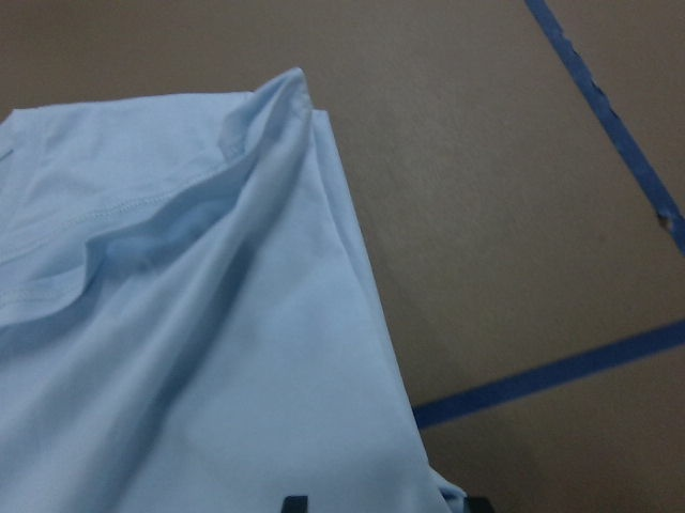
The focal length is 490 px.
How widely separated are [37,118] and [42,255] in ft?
0.353

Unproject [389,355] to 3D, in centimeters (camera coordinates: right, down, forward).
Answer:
(2.0, 4.4, 21.8)

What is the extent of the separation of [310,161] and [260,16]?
0.430ft

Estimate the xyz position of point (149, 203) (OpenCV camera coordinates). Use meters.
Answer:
(-0.106, -0.028, 0.270)

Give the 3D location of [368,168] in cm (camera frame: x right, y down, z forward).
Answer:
(1.4, -4.8, 27.1)

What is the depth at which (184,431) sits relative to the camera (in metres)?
0.233

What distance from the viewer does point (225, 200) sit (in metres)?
0.267

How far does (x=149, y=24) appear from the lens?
0.346 meters

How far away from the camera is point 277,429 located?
0.723 ft

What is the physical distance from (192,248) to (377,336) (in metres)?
0.110

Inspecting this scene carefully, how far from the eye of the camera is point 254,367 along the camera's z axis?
23.4 centimetres

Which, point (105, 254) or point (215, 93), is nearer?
point (105, 254)

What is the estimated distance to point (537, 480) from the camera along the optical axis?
0.202 m

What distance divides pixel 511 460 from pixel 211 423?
13.4cm

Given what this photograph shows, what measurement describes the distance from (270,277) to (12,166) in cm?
19.3

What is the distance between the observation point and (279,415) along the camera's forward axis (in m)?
0.222

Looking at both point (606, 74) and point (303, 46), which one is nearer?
point (606, 74)

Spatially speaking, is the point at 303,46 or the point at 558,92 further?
the point at 303,46

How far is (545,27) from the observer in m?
0.287

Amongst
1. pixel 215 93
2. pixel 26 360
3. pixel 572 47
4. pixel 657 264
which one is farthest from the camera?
pixel 215 93

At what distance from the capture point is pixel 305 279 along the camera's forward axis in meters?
0.244

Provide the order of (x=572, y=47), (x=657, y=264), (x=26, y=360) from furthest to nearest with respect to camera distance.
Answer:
(x=572, y=47) → (x=26, y=360) → (x=657, y=264)

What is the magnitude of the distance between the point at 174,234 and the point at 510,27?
8.93 inches
